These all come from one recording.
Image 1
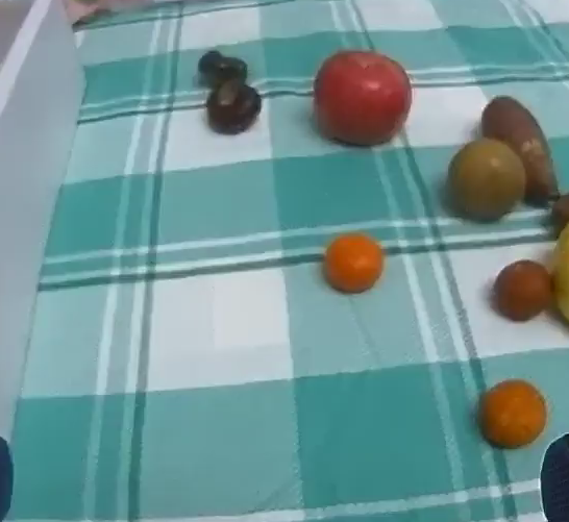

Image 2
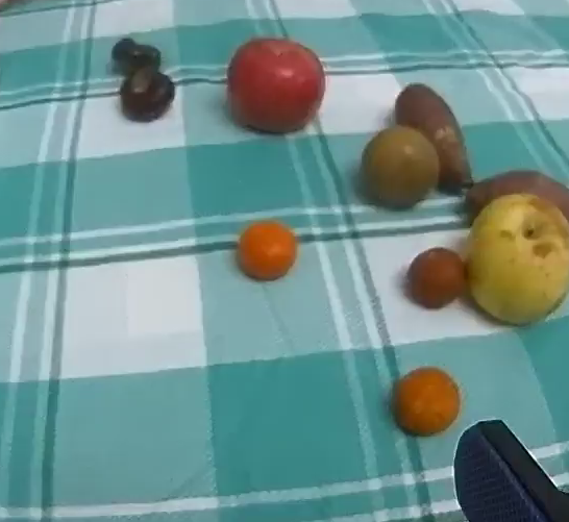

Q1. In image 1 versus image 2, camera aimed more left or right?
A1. left

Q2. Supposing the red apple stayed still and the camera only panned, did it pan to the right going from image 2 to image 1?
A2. no

